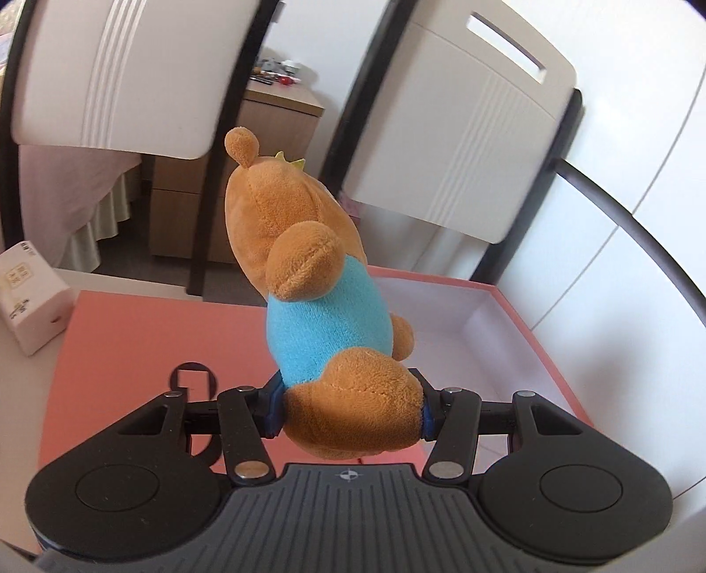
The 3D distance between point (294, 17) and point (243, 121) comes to 54 centimetres.
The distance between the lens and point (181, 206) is 79 centimetres.
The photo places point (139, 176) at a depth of 80 centimetres.
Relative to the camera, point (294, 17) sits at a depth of 80 centimetres.
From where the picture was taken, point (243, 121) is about 68 centimetres away.
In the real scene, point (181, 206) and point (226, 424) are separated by 87 centimetres, point to point.
